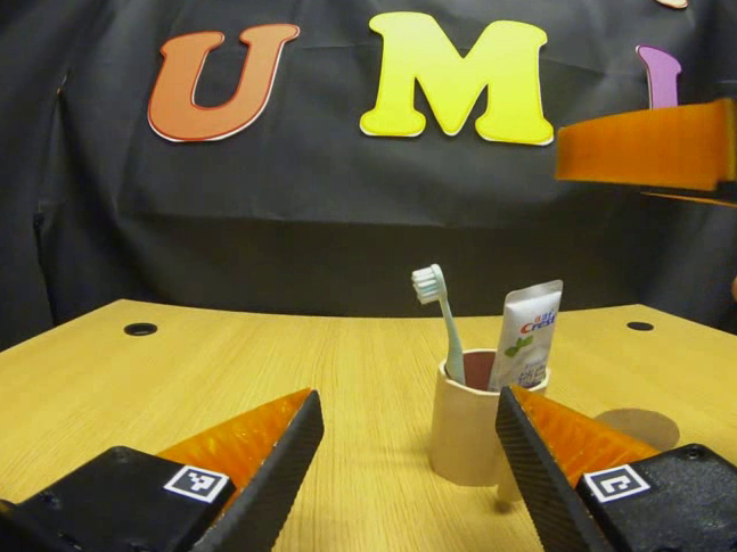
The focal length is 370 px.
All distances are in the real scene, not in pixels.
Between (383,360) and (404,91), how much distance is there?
0.475 meters

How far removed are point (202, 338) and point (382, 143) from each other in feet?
1.425

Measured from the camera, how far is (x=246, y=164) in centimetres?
56.0

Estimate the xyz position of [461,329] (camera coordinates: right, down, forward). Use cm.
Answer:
(14.7, 9.9, 56.3)

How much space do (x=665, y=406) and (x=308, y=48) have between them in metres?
0.792

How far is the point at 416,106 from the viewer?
0.538 m

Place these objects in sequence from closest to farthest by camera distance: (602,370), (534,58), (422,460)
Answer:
(422,460) → (602,370) → (534,58)

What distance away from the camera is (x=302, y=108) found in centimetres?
54.6

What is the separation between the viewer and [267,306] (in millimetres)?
615

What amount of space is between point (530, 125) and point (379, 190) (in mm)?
297

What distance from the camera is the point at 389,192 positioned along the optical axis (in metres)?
0.565

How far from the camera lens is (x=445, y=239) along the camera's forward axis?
58.2 cm

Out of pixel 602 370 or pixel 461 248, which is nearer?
pixel 602 370

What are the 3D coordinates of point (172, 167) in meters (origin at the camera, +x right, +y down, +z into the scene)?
(-0.354, -0.205, 0.554)

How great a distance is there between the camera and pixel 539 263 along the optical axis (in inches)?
23.52

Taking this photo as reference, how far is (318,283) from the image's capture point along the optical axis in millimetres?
606

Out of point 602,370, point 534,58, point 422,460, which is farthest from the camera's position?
point 534,58

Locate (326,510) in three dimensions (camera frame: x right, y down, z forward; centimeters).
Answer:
(-3.1, 16.4, 17.9)

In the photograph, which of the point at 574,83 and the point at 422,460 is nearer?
the point at 422,460

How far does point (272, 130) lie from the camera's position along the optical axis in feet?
1.811

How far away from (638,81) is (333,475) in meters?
0.879

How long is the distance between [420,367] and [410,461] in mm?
194

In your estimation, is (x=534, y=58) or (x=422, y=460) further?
(x=534, y=58)
